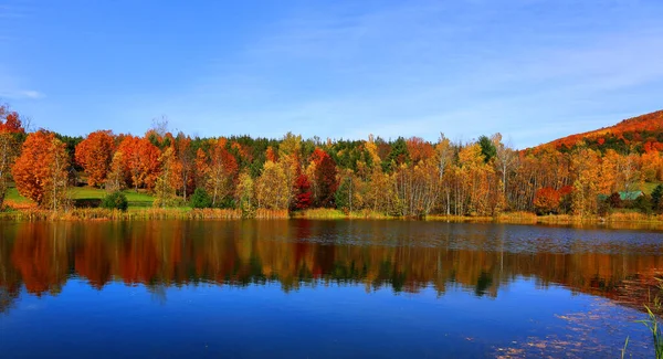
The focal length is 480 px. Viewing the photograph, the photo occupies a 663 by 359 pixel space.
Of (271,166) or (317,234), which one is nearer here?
(317,234)

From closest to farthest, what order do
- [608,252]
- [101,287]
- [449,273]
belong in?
[101,287] → [449,273] → [608,252]

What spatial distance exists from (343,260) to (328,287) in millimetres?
7730

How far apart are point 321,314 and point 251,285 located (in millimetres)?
5442

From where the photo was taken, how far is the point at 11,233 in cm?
3600

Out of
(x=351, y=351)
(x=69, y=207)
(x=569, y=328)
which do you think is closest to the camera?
(x=351, y=351)

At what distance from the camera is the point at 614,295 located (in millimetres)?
20375

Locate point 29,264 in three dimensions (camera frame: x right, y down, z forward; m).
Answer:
(-14.70, 4.14, 23.55)

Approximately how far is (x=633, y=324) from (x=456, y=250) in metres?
18.1

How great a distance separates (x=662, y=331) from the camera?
1477 centimetres

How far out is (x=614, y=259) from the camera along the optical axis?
31.0m

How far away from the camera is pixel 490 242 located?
39.0 metres

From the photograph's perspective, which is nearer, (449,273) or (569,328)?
(569,328)

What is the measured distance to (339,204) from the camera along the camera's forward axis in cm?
7875

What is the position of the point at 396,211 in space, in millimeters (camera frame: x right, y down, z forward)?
(10515, 5213, 78750)

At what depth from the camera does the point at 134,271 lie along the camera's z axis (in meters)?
23.0

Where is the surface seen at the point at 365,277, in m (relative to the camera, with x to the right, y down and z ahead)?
(1.61, 4.71, 23.17)

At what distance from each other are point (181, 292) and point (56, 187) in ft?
137

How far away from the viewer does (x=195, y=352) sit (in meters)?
12.2

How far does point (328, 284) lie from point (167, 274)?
7.50 meters

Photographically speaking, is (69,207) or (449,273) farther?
(69,207)

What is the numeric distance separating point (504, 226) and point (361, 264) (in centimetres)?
3549

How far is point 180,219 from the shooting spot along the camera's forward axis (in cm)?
5797
